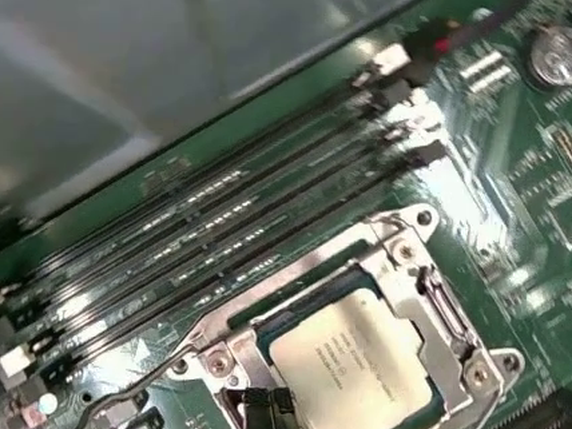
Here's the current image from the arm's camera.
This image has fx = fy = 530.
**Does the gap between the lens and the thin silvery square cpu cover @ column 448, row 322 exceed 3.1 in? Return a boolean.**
True

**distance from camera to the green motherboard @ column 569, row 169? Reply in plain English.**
Estimated at 7.2 in.

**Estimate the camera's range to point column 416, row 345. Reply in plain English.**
Depth: 6.8 in.

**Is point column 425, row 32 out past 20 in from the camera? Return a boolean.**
False

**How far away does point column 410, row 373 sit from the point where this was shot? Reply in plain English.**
It's 6.7 in away.

